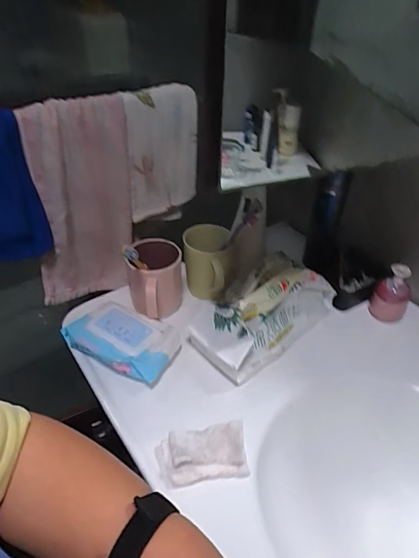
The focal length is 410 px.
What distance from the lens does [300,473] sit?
61.6 cm

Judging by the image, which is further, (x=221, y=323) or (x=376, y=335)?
(x=376, y=335)

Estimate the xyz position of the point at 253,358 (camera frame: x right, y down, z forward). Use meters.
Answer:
(0.062, 0.112, 0.575)

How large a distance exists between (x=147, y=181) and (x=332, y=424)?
46.5 centimetres

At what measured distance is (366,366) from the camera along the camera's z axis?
0.604 metres

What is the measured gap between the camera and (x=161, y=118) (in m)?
0.595

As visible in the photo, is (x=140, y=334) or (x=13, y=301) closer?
(x=140, y=334)

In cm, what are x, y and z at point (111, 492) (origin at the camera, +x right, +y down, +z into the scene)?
(-7.4, 16.0, 30.5)

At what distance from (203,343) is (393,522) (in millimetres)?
377

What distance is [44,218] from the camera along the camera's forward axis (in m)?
0.555

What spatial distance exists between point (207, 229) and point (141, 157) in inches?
5.95

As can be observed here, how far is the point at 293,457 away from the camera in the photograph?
61.4 centimetres

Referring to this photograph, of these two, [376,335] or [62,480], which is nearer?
[62,480]

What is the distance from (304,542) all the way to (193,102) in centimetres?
67.5

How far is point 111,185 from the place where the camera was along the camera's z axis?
24.07 inches

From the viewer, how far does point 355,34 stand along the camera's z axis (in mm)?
1090

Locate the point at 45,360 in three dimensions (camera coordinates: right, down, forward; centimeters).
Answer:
(-56.1, 27.8, 139.3)

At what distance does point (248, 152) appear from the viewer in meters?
1.131

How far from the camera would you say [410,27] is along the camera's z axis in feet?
3.850

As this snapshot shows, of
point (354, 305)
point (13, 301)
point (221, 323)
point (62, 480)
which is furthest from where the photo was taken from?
point (13, 301)

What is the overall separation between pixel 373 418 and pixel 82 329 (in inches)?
17.06

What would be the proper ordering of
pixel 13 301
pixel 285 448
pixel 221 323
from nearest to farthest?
pixel 221 323
pixel 285 448
pixel 13 301

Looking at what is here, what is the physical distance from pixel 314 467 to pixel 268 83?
1.008 meters
